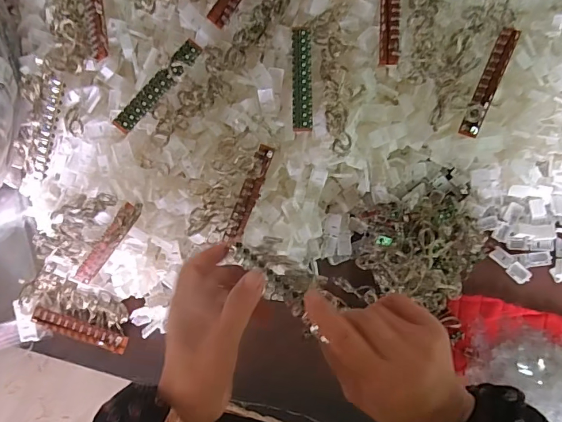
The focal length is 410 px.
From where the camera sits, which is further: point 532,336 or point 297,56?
point 532,336

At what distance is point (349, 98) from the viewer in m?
0.480

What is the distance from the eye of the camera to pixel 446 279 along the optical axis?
19.62 inches

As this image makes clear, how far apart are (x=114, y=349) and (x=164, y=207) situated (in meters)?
0.205

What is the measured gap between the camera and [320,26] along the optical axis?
0.478m

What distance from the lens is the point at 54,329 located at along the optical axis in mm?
538

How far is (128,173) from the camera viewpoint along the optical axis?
0.467 m

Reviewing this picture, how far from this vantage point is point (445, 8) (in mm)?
471

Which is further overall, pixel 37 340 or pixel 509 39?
pixel 37 340

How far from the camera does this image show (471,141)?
20.15 inches

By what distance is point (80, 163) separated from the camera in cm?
49.5

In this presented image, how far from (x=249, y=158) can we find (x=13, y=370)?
120.3cm

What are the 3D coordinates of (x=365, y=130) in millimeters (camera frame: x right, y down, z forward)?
(105, -100, 514)

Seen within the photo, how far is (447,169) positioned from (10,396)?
1342 millimetres

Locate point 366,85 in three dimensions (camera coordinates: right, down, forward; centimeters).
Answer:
(9.9, -14.5, 47.6)

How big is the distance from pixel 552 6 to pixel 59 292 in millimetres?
726

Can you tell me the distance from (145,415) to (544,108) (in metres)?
0.535

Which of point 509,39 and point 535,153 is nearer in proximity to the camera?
point 509,39

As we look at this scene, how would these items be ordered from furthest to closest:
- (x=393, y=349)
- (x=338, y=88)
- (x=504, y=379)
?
1. (x=504, y=379)
2. (x=338, y=88)
3. (x=393, y=349)

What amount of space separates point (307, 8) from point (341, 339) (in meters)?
0.394

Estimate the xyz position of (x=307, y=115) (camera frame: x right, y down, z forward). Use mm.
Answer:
(28, -104, 448)

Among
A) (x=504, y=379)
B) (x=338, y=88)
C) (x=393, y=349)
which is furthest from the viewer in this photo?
(x=504, y=379)

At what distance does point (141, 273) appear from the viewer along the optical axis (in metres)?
0.500
